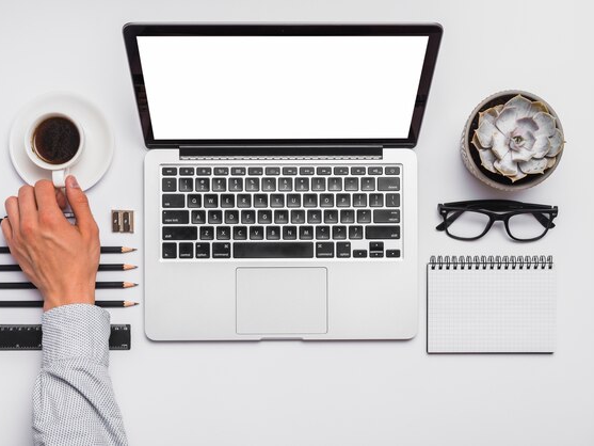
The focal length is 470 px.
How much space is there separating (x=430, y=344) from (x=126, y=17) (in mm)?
766

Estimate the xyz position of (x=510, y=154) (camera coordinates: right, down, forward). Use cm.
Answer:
(34, -11, 75)

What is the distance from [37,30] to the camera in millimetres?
791

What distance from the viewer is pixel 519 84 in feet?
2.71

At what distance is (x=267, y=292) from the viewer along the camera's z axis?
2.57ft

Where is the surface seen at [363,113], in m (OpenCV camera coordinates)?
(0.11, -0.18, 0.77)

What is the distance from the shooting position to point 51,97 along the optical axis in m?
0.78

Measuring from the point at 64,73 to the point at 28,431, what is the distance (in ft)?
2.03

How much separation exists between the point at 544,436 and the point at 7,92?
111cm

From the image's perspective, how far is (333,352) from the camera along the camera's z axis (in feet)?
2.67

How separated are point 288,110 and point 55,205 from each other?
1.34 feet

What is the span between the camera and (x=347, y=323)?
79cm

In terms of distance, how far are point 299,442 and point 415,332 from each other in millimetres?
278

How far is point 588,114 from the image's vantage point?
834 mm

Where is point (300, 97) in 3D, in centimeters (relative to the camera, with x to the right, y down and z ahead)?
(0, -20, 75)

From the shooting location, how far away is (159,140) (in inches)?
30.4

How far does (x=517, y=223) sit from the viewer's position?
826 mm

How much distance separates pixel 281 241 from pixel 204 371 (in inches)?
10.4
